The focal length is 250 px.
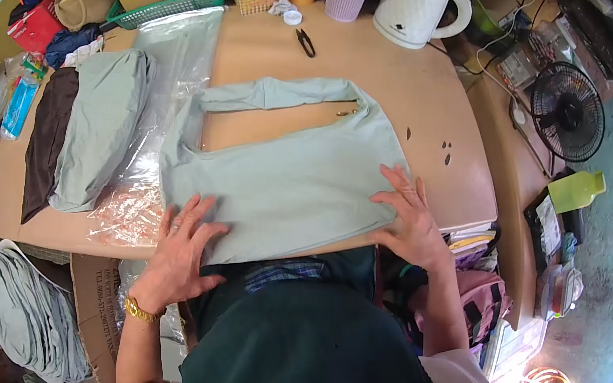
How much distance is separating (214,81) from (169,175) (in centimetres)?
20.2

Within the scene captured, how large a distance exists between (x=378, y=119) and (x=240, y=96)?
9.22 inches

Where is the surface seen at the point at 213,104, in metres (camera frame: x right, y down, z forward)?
(-0.150, -0.144, 0.363)

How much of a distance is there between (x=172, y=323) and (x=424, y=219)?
782 millimetres

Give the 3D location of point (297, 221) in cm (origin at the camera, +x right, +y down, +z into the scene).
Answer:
(-1.3, 4.4, 35.5)

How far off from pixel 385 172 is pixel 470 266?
0.422m

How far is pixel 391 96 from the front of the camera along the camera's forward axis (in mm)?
438

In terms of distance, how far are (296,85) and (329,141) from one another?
0.364 ft

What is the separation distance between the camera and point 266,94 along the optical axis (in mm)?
384

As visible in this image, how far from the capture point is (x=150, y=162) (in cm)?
36.0

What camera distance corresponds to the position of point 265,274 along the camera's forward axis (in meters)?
0.393

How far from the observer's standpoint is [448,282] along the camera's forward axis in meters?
0.295

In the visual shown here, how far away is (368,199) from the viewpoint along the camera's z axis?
0.369 meters

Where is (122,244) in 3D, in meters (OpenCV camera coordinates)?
(-0.310, 0.090, 0.324)

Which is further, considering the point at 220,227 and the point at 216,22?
the point at 216,22

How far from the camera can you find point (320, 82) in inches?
15.12

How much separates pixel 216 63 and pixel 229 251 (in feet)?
1.168

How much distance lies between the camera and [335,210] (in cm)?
36.4

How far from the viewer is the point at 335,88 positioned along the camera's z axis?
1.282 ft
